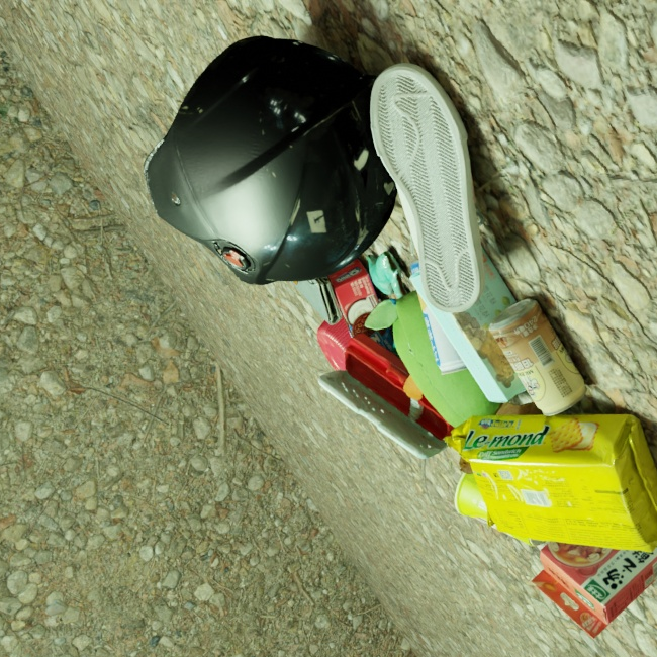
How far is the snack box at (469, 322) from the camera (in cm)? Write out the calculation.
Endpoints: (425, 296), (503, 402)
Physical span ≈ 14.6 cm
Apparent span = sqrt((503 - 425)^2 + (402 - 296)^2) = 132 px
Focal length ≈ 930 px
Depth = focal length * physical span / apparent span = 930 * 14.6 / 132 = 102.9 cm
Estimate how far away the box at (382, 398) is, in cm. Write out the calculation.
Endpoints: (317, 333), (448, 430)
Physical span ≈ 22.8 cm
Apparent span = sqrt((448 - 317)^2 + (430 - 333)^2) = 163 px
Depth = focal length * physical span / apparent span = 930 * 22.8 / 163 = 130.1 cm
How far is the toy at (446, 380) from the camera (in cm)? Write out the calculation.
Endpoints: (385, 299), (480, 415)
Physical span ≈ 18.7 cm
Apparent span = sqrt((480 - 385)^2 + (415 - 299)^2) = 150 px
Depth = focal length * physical span / apparent span = 930 * 18.7 / 150 = 115.9 cm
